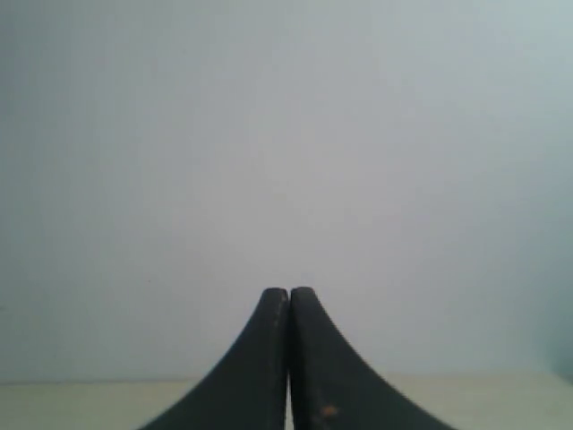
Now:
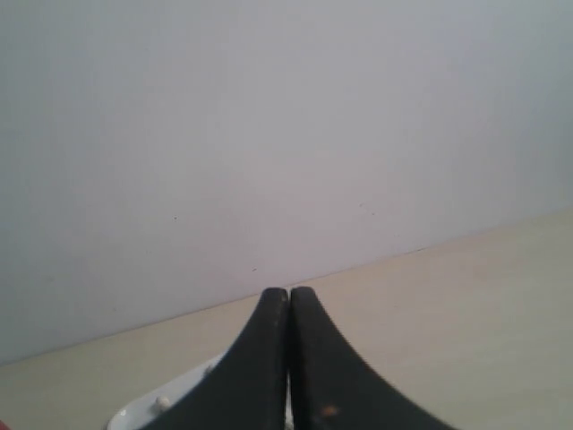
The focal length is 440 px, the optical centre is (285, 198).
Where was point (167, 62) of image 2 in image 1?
[192, 142]
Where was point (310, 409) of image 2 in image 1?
on the gripper
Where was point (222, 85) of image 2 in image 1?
[235, 175]
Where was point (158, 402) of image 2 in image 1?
out of view
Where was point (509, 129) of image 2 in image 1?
[485, 285]
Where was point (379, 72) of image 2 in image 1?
[379, 202]
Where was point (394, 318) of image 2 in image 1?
out of view
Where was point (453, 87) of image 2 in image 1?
[442, 233]
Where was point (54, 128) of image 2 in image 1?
[64, 171]
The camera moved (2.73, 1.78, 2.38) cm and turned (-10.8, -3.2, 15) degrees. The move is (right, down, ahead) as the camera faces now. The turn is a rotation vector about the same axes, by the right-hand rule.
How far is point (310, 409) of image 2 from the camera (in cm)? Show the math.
In image 1: it moves with the camera, so can't triangulate
Depth ≈ 6.7 cm
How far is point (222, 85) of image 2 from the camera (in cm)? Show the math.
In image 1: (235, 175)
Lens distortion: small
With the camera's turn undone = (235, 175) rotated by (10.8, 3.2, -15) degrees = (243, 102)
Disparity in x = 243 - 222 = 21 px
Pixels from centre = 243 - 285 = -42 px
Depth = (focal length · move right - pixels from centre · move ahead) / disparity = (440 · 2.73 - (-42) · 2.38) / 21 = (1201.2 - (-99.96)) / 21 = 1301.16 / 21 = 62.0 cm
